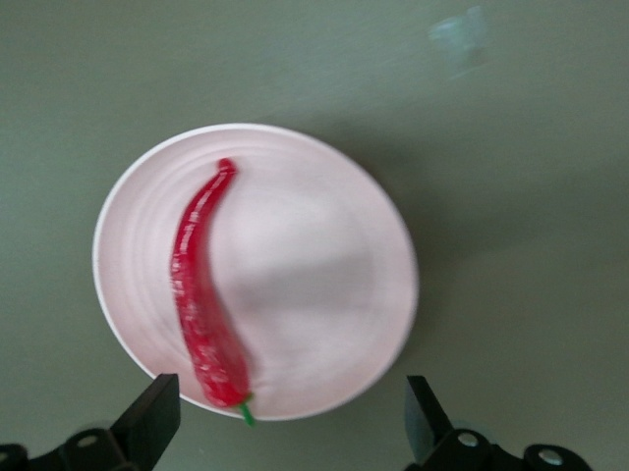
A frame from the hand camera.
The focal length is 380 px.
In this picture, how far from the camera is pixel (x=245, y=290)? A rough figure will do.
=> That's 254 millimeters.
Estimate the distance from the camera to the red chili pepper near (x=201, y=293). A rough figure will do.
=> Estimated at 239 millimeters.
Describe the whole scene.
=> A pale pink plate sits on a plain grey-green surface, with a long, curved red chili pepper lying on its left side. The pepper's green stem end points toward the bottom of the photo and reaches over the plate's edge. Two black gripper fingers come in from the bottom corners, and a small translucent patch shows on the surface near the top right.
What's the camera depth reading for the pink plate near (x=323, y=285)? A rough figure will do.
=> 248 millimeters.
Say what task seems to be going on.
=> The gripper seems to be either placing a chili pepper on a plate or about to pick it up.
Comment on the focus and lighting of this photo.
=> The image is somewhat blurry, with soft, dim lighting and faint shadows on the surface.
